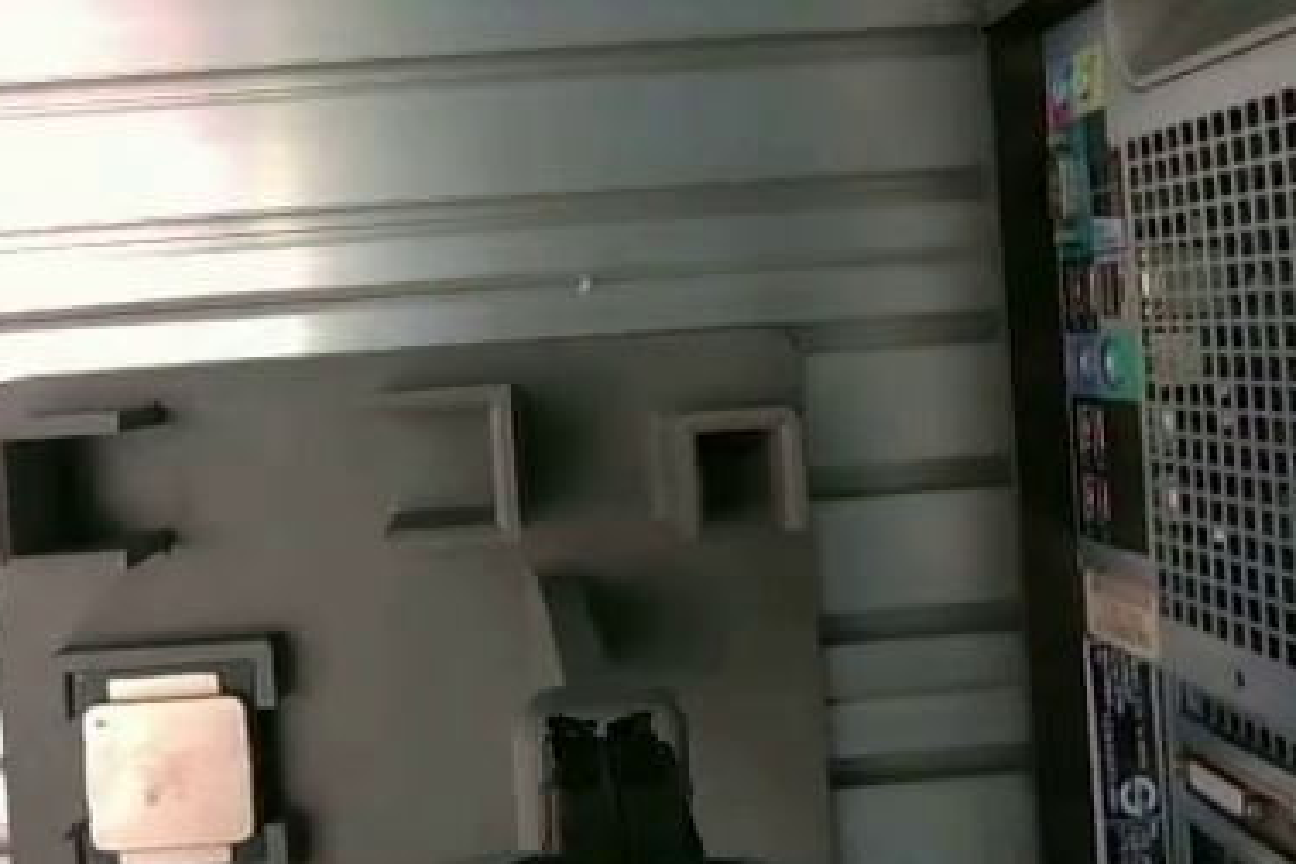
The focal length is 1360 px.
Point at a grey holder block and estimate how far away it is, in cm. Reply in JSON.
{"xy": [725, 464], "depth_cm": 35.1}
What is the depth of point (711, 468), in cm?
35.2
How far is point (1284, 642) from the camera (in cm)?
26.2
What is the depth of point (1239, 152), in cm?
26.9
